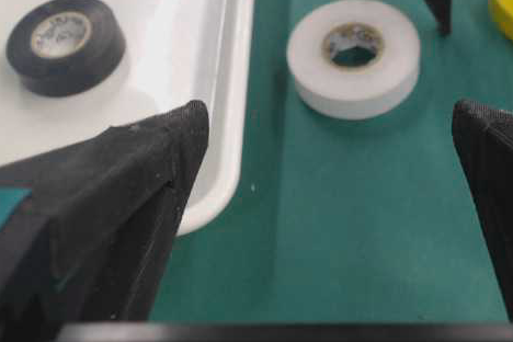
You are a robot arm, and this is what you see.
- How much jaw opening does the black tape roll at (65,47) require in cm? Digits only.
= 6.5
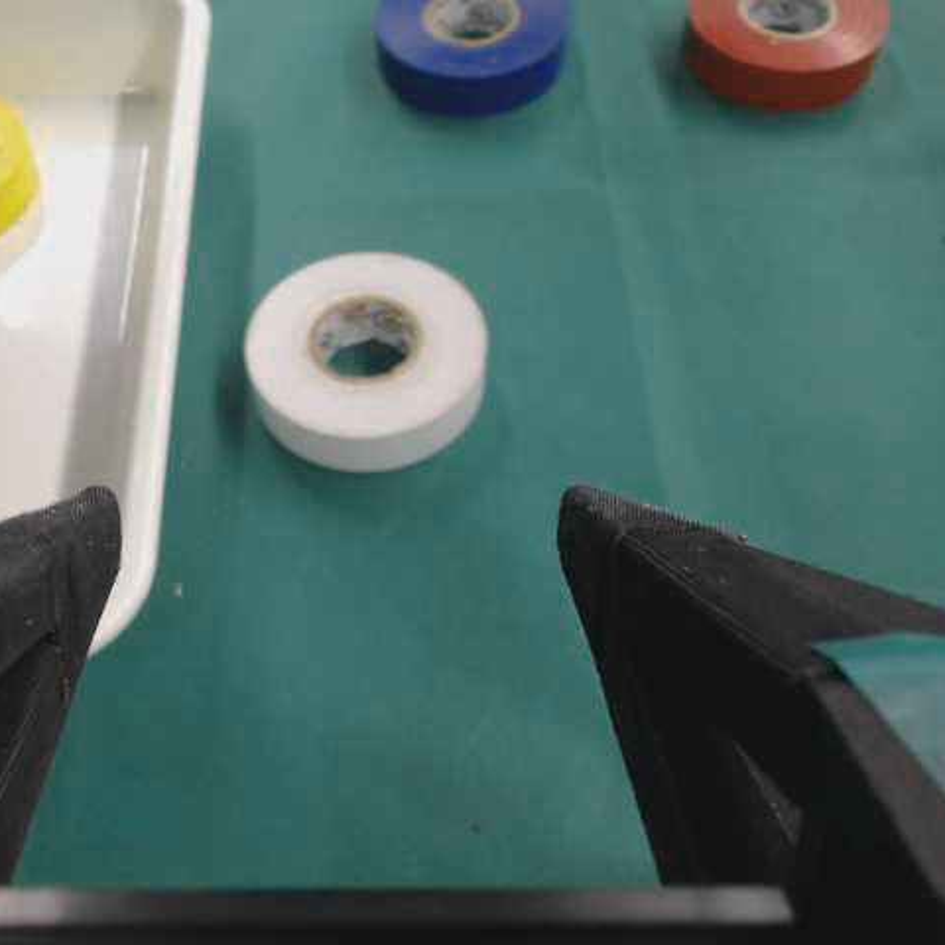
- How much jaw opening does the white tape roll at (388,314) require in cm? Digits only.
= 7.4
